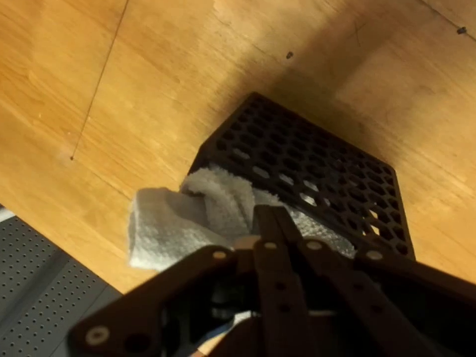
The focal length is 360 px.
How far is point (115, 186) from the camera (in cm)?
42.0
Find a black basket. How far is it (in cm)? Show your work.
Position in the image: (300, 164)
Edge pixels: (216, 130), (404, 213)
Span in pixels = sqrt((404 - 216)**2 + (213 - 130)**2) = 206 px
Real span ~ 13.5 cm
Depth = focal length * real span / span in pixels = 360 * 13.5 / 206 = 23.6 cm
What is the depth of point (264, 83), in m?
0.308
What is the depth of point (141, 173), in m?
0.398
